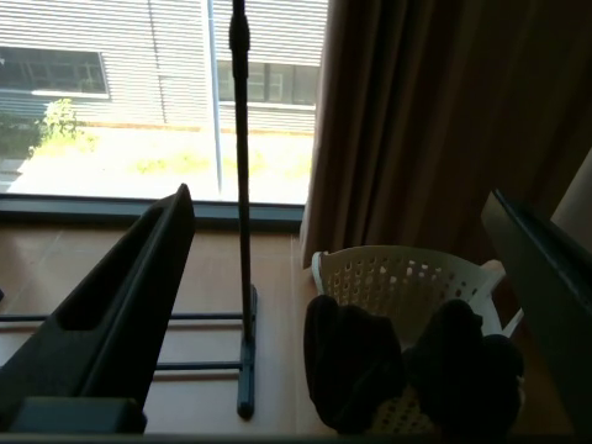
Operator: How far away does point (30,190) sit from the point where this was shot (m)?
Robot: 1.55
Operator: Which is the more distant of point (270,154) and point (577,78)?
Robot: point (270,154)
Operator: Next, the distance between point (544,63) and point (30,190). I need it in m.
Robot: 1.76
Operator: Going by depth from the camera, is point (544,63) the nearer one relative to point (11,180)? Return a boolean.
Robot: true
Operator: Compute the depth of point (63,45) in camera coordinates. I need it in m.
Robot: 1.24
